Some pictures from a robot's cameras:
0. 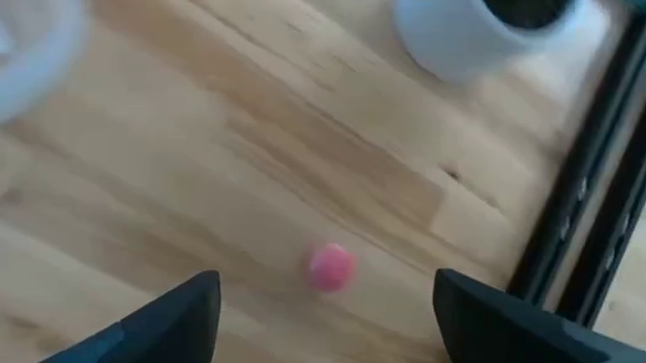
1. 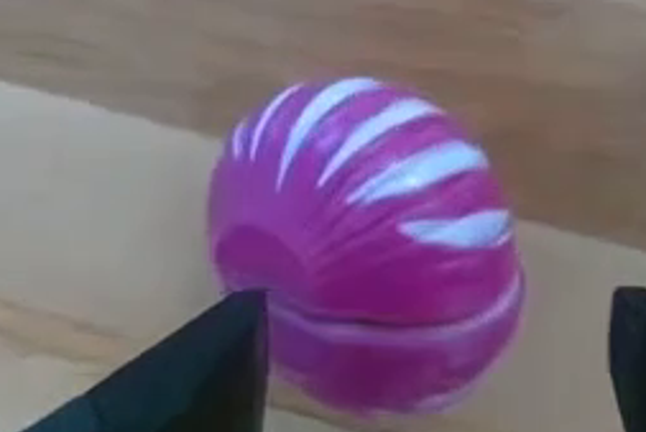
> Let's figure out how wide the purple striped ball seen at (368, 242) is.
46mm
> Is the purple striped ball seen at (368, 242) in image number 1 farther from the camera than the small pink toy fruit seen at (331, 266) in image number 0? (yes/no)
no
